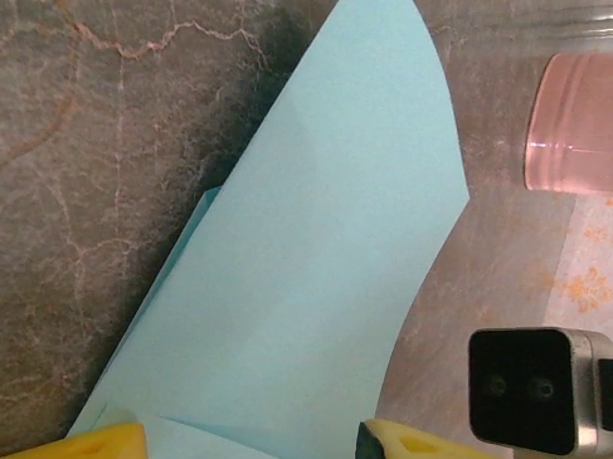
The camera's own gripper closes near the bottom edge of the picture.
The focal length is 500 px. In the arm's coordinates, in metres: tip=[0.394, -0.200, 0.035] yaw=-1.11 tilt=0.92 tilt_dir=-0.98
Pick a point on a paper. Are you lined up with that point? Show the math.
Paper: pixel (259, 347)
Going straight down, the gripper lands at: (186, 416)
Offset right in the image: about 0.021 m
Offset up in the image: about 0.007 m
Image right, in the arm's axes = (cos(yaw), sin(yaw)) = (cos(-1.11), sin(-1.11)) = (0.445, -0.896)
Image up, in the arm's axes = (-sin(yaw), cos(yaw)) = (0.896, 0.445)
Move = offset right * image right + offset up * image up = 0.021 * (0.445, -0.896) + 0.007 * (0.896, 0.445) = (0.016, -0.016) m
New position = tip + move = (0.394, -0.200) + (0.016, -0.016) = (0.410, -0.216) m
Distance to move = sqrt(0.016^2 + (-0.016)^2) = 0.023 m
Lined up (within 0.02 m)? 0.023 >= 0.02, so no
